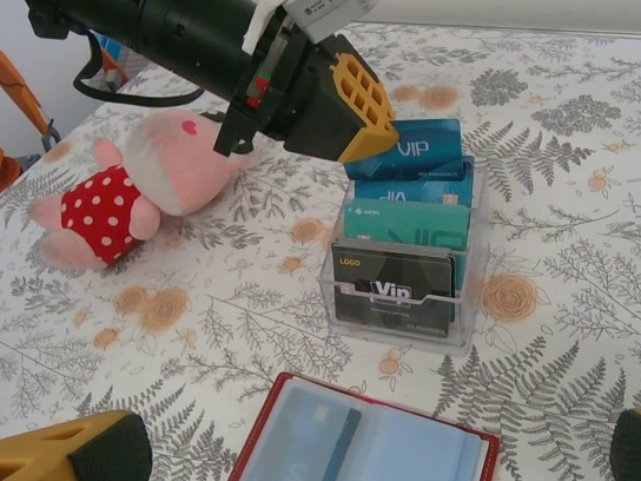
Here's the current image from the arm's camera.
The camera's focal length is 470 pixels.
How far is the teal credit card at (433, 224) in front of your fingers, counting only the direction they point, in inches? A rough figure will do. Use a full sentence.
In the gripper's forward direction, the gap from the tips to the teal credit card at (433, 224) measures 9 in.
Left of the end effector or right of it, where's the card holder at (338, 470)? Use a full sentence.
Relative to my fingers, the card holder at (338, 470) is on my left.
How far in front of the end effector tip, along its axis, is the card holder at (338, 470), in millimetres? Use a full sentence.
For the fingertips to be even with the card holder at (338, 470), the arm must advance 130 mm.
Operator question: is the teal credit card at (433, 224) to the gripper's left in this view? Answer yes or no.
no
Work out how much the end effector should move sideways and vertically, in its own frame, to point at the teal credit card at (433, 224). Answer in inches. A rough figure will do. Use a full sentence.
The sideways and vertical offset from the gripper's axis to the teal credit card at (433, 224) is 1 in right and 2 in down.
